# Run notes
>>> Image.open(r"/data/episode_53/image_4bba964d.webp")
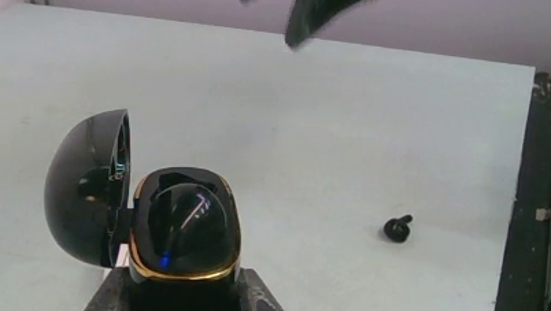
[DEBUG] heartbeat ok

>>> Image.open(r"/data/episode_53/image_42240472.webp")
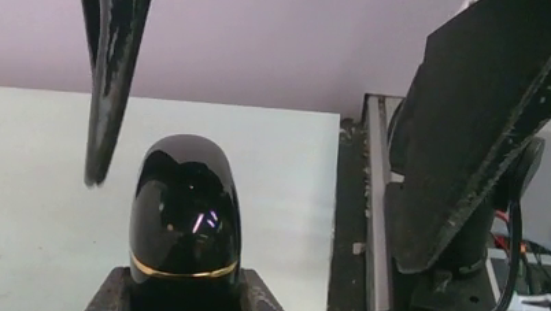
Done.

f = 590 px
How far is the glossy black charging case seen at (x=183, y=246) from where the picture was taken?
Measured from the camera, the glossy black charging case seen at (x=183, y=246) is 11.0 cm away.
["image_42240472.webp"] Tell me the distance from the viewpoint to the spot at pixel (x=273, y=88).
The camera is separated from the spot at pixel (x=273, y=88) by 74.6 cm.
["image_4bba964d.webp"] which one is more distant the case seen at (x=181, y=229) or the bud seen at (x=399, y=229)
Out of the case seen at (x=181, y=229) and the bud seen at (x=399, y=229), the one further from the camera is the bud.
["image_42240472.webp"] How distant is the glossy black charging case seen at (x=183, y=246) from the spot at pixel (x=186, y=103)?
The straight-line distance between the spot at pixel (x=186, y=103) and the glossy black charging case seen at (x=183, y=246) is 61.1 cm.
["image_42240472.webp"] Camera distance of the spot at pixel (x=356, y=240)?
Measured from the camera, the spot at pixel (x=356, y=240) is 51.4 cm away.
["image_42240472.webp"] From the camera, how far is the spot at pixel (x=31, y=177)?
The spot at pixel (x=31, y=177) appears at a camera distance of 54.5 cm.
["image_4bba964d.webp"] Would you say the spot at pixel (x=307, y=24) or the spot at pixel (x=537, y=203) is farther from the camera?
Of the spot at pixel (x=307, y=24) and the spot at pixel (x=537, y=203), the more distant from the viewpoint is the spot at pixel (x=537, y=203).
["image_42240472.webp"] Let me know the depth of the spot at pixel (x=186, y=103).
By my estimate, the spot at pixel (x=186, y=103) is 70.9 cm from the camera.
